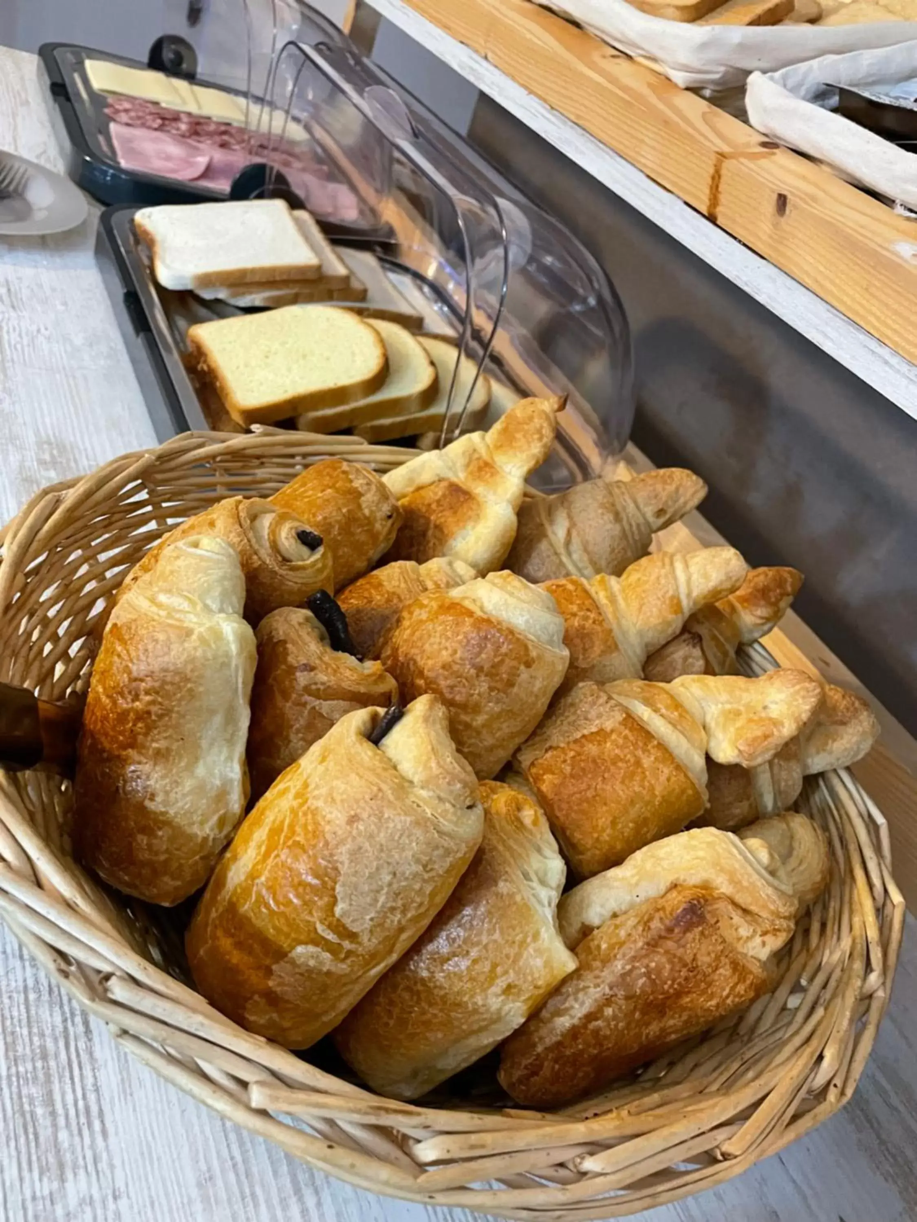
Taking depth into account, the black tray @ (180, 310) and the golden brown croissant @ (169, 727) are 43.9 cm apart.
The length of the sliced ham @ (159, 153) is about 9.2 cm.
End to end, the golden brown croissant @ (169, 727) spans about 13.4 cm.
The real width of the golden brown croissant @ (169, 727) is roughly 5.9 cm.
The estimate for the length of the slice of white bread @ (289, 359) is 11.3 cm.
